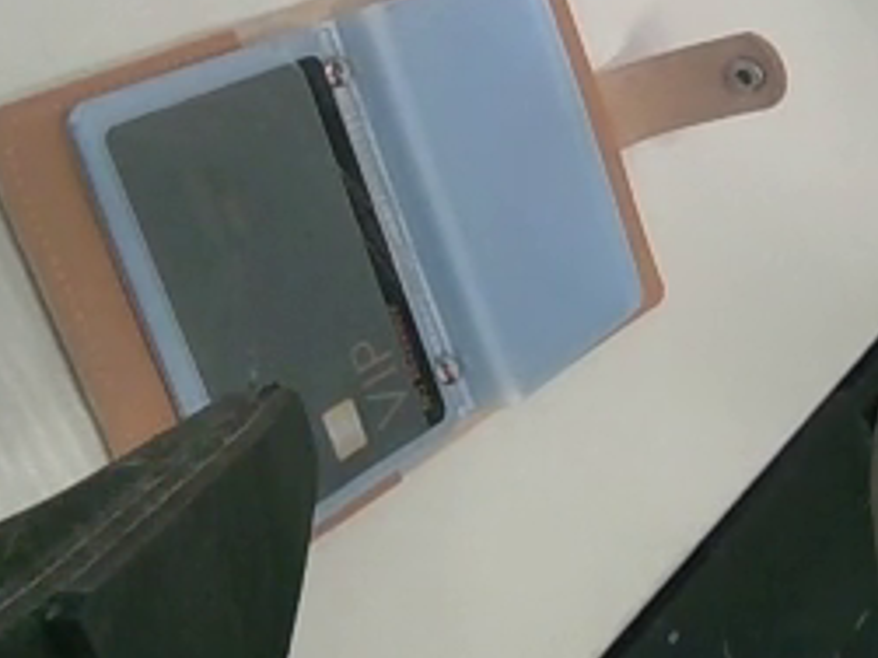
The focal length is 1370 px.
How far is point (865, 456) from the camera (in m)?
0.45
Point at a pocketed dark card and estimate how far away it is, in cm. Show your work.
Location: (243, 180)
Endpoints: (209, 92), (352, 479)
Span in the image = √((352 − 209)² + (479 − 92)²) = 413 px
Real span ≈ 8.5 cm
Depth = focal length × real span ÷ span in the image = 1370 × 8.5 ÷ 413 = 28.2 cm
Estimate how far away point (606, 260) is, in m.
0.35
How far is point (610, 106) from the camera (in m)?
0.37
